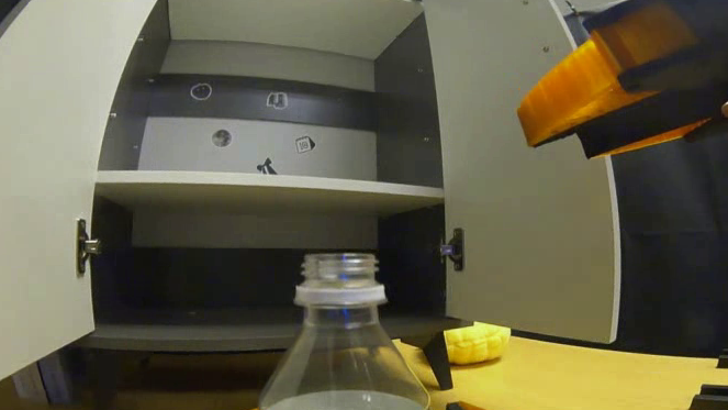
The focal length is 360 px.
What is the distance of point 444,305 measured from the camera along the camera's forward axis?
490 mm

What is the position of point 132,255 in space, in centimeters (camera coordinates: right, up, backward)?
(-41.8, -9.1, -52.9)

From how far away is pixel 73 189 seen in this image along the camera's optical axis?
0.264 m

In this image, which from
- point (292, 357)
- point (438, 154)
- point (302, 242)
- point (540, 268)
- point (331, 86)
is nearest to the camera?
point (292, 357)

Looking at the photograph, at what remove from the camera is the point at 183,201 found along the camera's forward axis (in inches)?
18.84

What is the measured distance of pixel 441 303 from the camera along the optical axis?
49.3 centimetres

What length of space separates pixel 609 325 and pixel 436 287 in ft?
0.949

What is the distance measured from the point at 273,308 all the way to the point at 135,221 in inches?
12.42

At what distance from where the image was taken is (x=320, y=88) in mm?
753

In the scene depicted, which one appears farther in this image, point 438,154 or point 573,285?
point 438,154

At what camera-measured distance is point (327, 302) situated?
10.9 centimetres

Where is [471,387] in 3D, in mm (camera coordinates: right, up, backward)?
(177, -328, -475)

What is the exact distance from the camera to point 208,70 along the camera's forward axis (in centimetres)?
66.6

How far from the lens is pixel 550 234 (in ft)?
1.083

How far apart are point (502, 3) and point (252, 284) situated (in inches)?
26.11

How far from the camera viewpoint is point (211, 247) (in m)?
0.593

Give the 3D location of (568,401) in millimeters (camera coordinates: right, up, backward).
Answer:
(303, -312, -371)

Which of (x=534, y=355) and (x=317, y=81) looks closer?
(x=534, y=355)

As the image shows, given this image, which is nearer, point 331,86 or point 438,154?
point 438,154

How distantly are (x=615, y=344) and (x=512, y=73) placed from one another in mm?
962

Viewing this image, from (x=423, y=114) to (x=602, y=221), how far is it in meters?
0.388

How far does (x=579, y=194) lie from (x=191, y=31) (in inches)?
31.56

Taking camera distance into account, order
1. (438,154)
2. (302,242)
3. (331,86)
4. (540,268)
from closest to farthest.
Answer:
1. (540,268)
2. (438,154)
3. (302,242)
4. (331,86)
